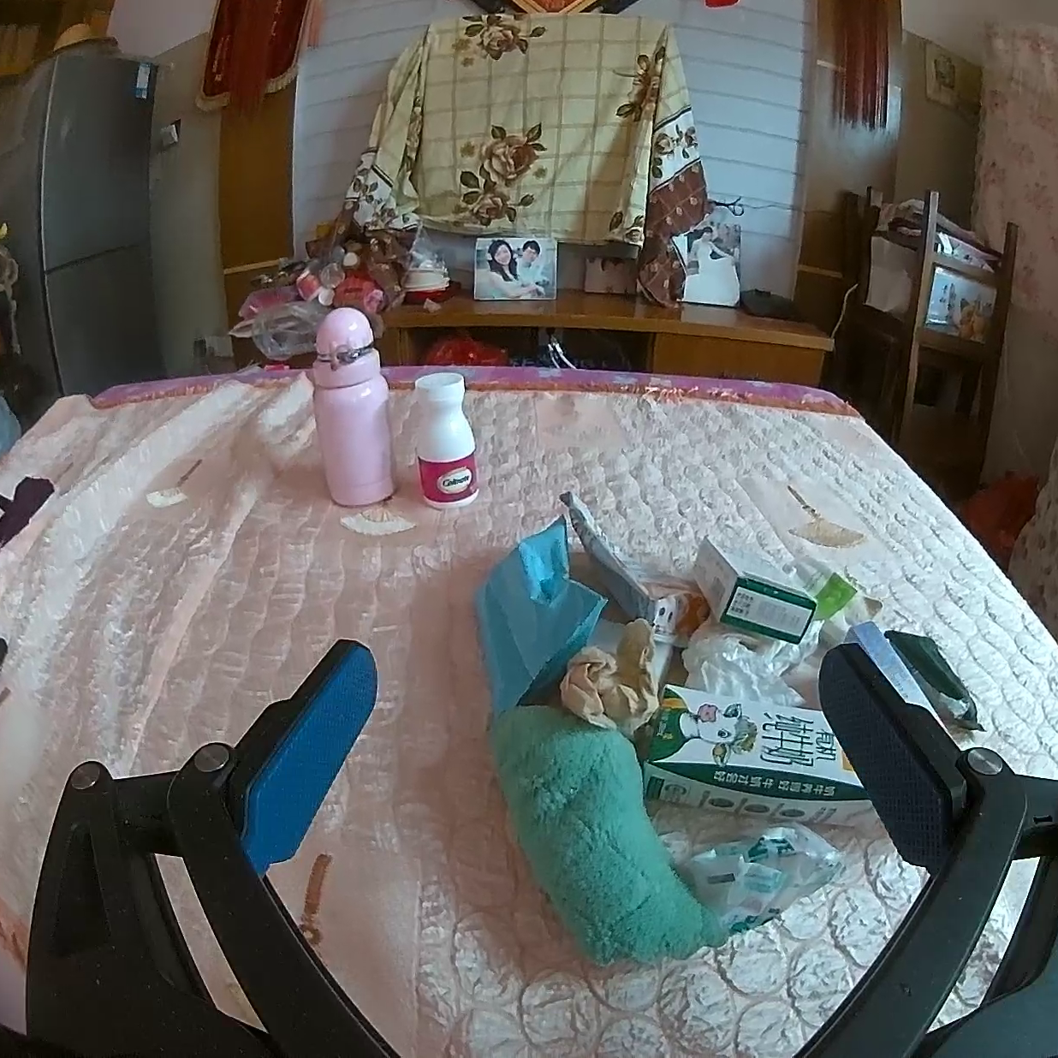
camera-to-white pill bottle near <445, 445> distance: 40.5 cm
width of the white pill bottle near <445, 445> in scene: 4.7 cm
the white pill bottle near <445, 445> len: 11.2 cm
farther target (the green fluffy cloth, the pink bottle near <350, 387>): the pink bottle
